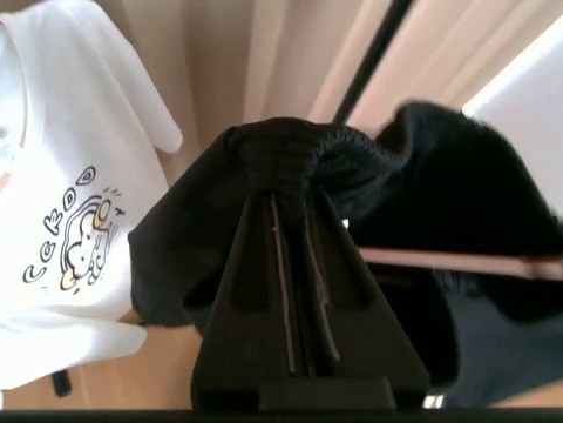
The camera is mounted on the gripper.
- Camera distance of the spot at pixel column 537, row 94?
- ~1230 mm
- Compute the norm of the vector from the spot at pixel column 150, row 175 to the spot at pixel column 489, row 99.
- ~1215 mm
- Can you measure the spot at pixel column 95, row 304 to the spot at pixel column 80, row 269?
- ~139 mm
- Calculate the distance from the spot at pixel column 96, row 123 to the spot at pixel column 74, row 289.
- ~280 mm
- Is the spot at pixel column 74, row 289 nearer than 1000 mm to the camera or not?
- Yes
